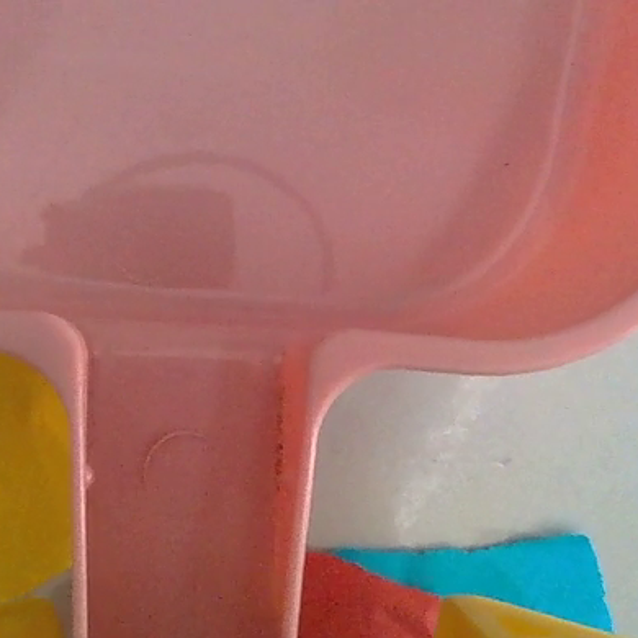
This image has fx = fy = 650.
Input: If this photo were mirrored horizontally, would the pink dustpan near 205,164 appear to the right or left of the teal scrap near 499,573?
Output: right
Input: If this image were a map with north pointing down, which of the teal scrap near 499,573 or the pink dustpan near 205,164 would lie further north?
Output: the teal scrap
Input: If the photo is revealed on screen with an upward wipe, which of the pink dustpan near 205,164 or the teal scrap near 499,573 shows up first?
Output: the teal scrap
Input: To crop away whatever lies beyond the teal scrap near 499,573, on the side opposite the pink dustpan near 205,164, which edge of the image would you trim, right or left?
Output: right
